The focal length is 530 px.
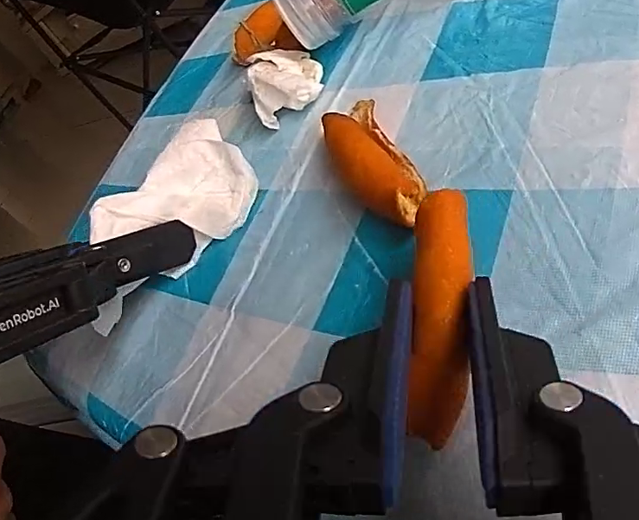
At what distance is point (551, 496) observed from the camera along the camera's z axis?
0.217 feet

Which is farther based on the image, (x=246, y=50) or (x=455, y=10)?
(x=246, y=50)

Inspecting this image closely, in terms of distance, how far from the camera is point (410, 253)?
168 millimetres

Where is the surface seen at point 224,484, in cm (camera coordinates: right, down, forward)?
(-1.6, 3.4, 7.5)

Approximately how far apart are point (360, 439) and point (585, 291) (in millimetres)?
79

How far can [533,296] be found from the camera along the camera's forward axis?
13.4 centimetres

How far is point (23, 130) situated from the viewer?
2810mm

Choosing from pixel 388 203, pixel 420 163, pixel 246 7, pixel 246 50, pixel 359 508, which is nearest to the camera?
pixel 359 508

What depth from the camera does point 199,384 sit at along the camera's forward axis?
189mm

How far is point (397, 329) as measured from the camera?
10.2 cm

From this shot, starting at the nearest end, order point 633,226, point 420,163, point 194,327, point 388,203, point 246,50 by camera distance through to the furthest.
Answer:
point 633,226 → point 388,203 → point 420,163 → point 194,327 → point 246,50

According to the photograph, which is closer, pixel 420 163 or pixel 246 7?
pixel 420 163

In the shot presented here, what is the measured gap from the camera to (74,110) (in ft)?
7.256

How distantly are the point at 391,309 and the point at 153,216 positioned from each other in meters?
0.143

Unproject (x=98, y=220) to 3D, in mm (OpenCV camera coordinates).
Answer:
(-94, -13, 210)

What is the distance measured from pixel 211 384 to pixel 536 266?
0.386 feet

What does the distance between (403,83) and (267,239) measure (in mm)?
87

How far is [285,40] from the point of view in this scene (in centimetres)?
27.7

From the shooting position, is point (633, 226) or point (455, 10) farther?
point (455, 10)

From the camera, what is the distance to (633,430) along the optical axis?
6.7 cm

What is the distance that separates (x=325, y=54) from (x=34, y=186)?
2.288 m

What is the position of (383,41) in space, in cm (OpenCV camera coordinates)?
(2.9, -10.5, 24.2)

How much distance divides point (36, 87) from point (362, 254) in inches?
153.36
